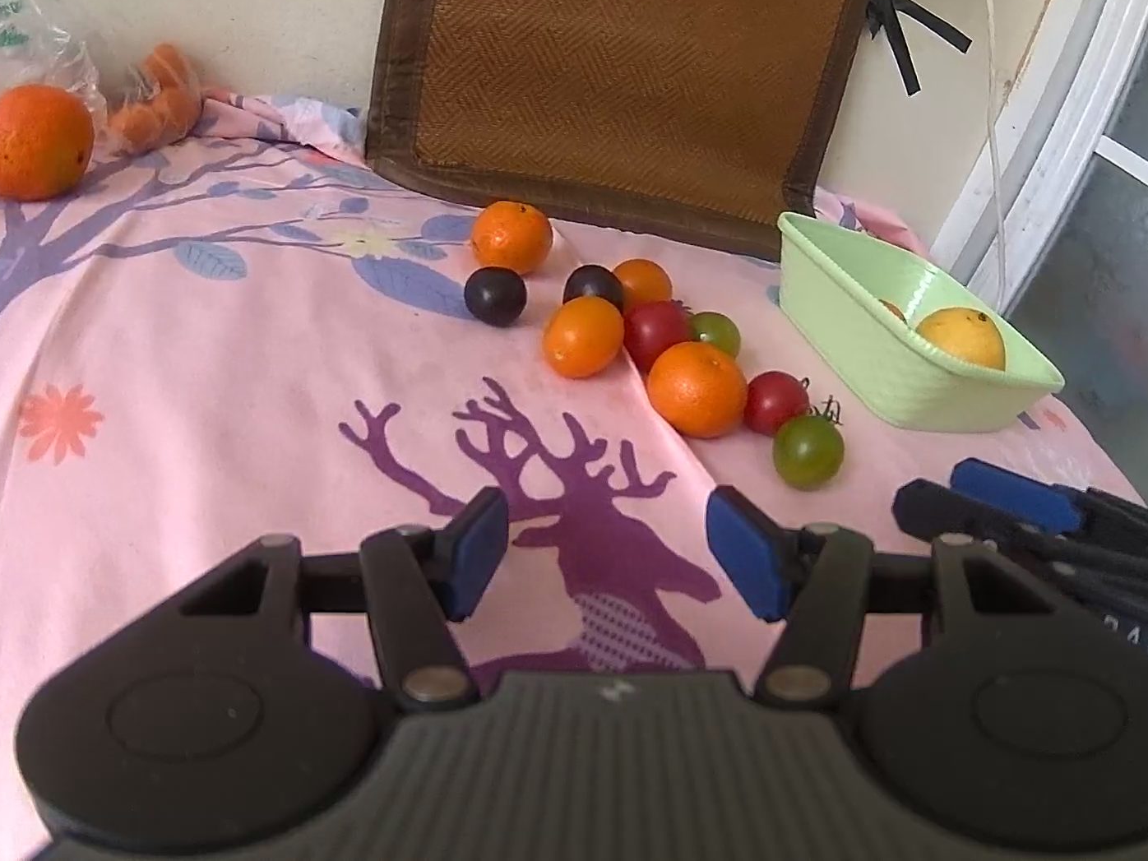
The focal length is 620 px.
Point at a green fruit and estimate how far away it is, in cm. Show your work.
Location: (808, 443)
Edges: (777, 471), (838, 430)
Apparent span = √((838 - 777)² + (471 - 430)²) = 73 px
Real span ≈ 2.8 cm
Depth = focal length · real span / apparent span = 620 · 2.8 / 73 = 23.8 cm
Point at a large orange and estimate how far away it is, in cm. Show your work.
Location: (694, 383)
Edges: (659, 356), (739, 422)
Apparent span = √((739 - 659)² + (422 - 356)²) = 104 px
Real span ≈ 3.9 cm
Depth = focal length · real span / apparent span = 620 · 3.9 / 104 = 23.2 cm
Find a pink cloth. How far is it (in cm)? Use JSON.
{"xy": [219, 346], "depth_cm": 18.1}
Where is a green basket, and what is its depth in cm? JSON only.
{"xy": [836, 276], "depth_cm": 30.5}
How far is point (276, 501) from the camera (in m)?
0.145
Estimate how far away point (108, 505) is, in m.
0.117
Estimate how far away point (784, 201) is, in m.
0.527
